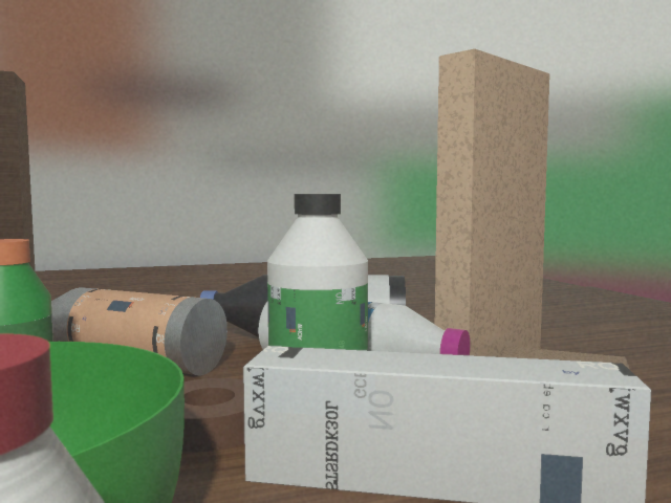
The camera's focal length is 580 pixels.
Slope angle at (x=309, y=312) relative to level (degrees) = 90
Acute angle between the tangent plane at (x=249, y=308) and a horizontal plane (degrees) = 84
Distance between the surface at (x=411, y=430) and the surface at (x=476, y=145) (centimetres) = 23.6
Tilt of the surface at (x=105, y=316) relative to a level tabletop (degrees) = 61
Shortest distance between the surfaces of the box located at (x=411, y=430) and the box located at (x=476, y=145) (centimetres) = 14.2
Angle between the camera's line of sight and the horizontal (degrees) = 6
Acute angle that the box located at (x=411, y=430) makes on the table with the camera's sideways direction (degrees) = 11
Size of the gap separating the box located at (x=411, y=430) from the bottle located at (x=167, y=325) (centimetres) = 13.3
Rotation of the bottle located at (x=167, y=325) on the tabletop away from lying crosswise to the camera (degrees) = 24
